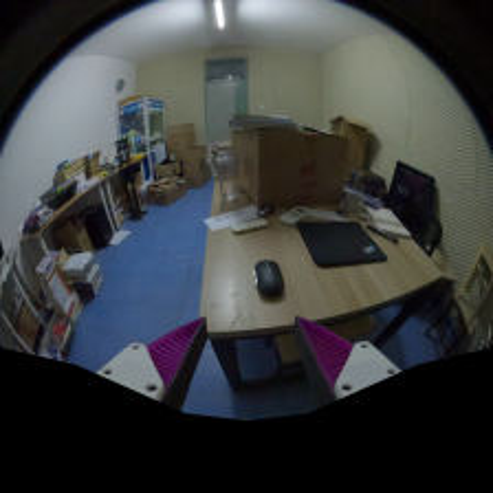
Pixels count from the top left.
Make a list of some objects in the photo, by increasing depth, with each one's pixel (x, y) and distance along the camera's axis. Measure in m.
- black computer mouse: [269, 280]; 0.384 m
- black mouse pad: [329, 243]; 0.532 m
- large brown cardboard box: [276, 166]; 0.643 m
- white paper sheet: [225, 221]; 0.656 m
- open notebook: [384, 218]; 0.661 m
- clear plastic jar: [225, 161]; 0.686 m
- white paper sheet: [331, 216]; 0.693 m
- black trash bin: [97, 225]; 1.622 m
- large brown cardboard box: [357, 133]; 1.739 m
- white paper sheet: [119, 236]; 1.962 m
- large brown cardboard box: [166, 190]; 2.531 m
- large brown cardboard box: [179, 139]; 2.819 m
- large brown cardboard box: [196, 170]; 3.081 m

